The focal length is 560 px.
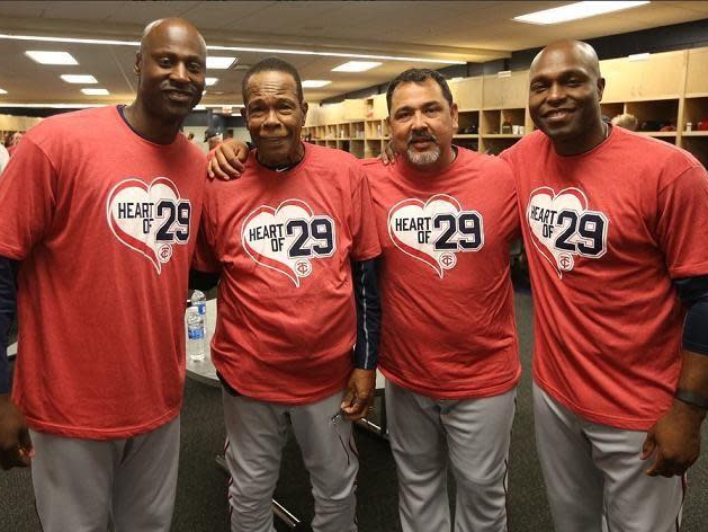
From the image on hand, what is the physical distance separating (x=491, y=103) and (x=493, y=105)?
0.05 metres

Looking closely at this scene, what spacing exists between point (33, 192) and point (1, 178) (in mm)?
69

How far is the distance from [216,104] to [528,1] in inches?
573

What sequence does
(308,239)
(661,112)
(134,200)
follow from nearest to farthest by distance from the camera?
(134,200) < (308,239) < (661,112)

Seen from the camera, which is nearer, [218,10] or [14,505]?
[14,505]

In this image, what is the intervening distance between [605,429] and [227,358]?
3.43ft

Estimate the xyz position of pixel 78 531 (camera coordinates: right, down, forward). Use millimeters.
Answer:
(-667, 641, 1356)

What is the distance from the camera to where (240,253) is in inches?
62.3

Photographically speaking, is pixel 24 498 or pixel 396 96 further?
pixel 24 498

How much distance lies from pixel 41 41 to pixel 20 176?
24.7ft

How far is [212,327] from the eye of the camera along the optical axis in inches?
112

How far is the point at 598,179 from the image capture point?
1.45 m

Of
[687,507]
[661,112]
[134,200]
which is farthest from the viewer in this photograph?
[661,112]

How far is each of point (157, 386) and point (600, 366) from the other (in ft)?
3.71

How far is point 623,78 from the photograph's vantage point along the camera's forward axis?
5.41m

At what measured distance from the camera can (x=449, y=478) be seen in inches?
100

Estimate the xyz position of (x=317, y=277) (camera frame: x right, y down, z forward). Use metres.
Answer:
(-0.10, 0.03, 1.59)

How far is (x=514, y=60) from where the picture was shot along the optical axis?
29.6ft

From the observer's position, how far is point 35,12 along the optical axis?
242 inches

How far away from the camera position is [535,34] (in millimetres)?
7414

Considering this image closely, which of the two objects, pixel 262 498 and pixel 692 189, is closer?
pixel 692 189

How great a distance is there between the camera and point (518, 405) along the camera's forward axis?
3367mm

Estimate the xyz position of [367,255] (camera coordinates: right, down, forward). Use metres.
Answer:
(0.04, -0.03, 1.67)
